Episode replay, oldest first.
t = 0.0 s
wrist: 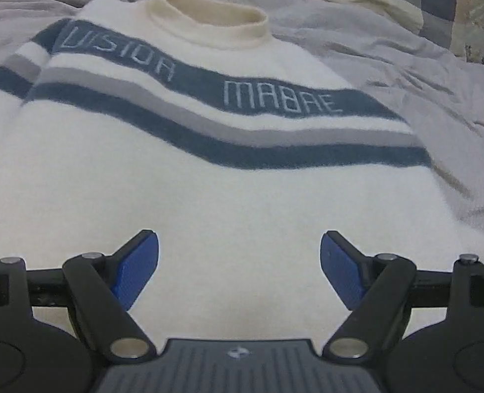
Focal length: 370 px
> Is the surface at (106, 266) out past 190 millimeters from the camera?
Nope
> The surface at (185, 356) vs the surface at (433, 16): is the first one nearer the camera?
Yep
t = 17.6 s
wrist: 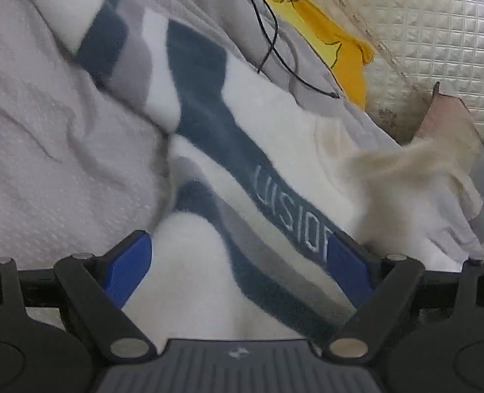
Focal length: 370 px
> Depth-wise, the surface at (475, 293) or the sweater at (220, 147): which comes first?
The surface at (475, 293)
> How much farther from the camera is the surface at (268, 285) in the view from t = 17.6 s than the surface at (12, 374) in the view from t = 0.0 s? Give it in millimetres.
269 millimeters
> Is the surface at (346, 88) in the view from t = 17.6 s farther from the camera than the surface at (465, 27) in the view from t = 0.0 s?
Nope
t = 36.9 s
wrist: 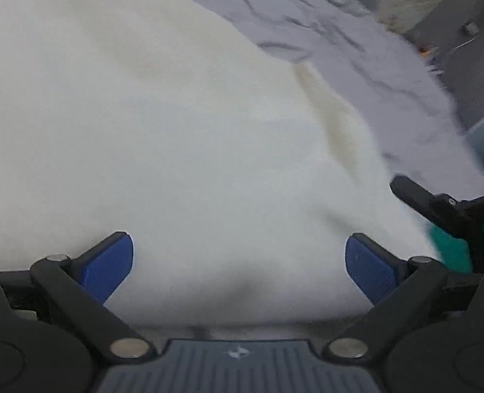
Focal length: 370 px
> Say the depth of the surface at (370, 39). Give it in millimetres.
Approximately 974 millimeters
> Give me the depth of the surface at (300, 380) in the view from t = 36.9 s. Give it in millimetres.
Approximately 57 millimeters
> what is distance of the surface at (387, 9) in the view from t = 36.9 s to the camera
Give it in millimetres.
Approximately 1318 millimeters
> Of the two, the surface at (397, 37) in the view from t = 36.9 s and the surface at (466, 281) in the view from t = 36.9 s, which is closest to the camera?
The surface at (466, 281) in the view from t = 36.9 s
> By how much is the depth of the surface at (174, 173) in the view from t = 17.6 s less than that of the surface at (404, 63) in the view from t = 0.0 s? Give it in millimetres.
439 millimeters
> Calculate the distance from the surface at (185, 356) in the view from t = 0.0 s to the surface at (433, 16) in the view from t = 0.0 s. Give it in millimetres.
Approximately 1281 millimeters
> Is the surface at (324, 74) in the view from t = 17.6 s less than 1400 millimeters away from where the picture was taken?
Yep
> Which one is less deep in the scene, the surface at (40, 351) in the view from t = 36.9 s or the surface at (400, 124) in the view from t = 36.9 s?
The surface at (40, 351) in the view from t = 36.9 s
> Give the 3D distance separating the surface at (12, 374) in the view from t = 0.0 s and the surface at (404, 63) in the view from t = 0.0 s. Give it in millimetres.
Approximately 864 millimeters
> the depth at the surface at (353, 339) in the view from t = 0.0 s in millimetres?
Approximately 66 millimeters
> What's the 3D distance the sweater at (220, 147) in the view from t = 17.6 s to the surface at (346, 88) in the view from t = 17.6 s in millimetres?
Approximately 537 millimeters
